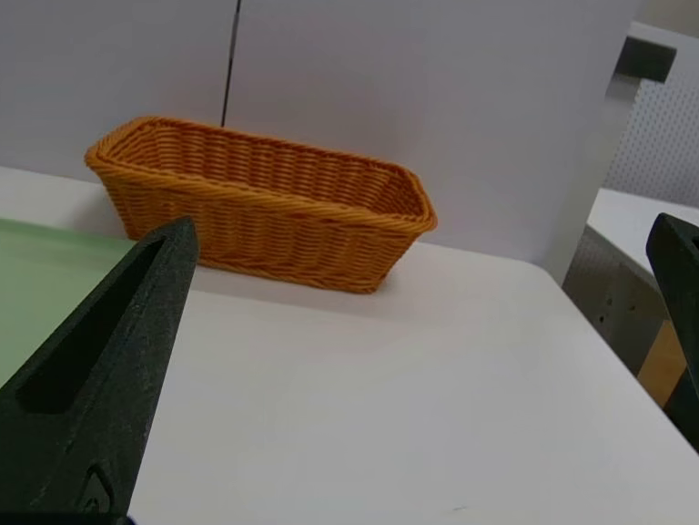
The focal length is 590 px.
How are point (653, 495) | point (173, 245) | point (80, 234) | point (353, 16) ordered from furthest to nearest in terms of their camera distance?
point (353, 16) → point (80, 234) → point (653, 495) → point (173, 245)

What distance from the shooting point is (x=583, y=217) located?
2.327ft

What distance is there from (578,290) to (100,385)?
1.24m

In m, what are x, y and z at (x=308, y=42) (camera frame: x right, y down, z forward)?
(-0.041, -0.224, 0.602)

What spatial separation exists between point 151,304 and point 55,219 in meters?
0.51

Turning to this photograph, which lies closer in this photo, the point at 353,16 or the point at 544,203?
the point at 353,16

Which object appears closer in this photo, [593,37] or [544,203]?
[593,37]

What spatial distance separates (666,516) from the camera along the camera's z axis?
0.34 meters

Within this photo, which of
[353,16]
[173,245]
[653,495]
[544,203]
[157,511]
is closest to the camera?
[173,245]

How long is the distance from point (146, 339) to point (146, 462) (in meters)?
0.24

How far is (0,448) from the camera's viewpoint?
2.66 inches

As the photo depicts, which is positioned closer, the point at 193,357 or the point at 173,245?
the point at 173,245

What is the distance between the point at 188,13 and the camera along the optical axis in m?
0.58

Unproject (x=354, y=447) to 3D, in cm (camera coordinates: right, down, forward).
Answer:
(0.3, 10.8, 34.6)

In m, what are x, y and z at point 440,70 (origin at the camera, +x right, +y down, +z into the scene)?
(0.097, -0.203, 0.619)

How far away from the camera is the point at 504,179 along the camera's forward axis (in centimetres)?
67.5

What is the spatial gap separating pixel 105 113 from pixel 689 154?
1383mm

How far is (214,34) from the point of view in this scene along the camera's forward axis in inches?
23.41

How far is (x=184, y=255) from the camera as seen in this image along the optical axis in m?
0.11

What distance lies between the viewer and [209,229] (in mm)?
493

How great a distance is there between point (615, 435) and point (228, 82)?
486 millimetres

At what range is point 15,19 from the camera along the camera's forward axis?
0.58 meters
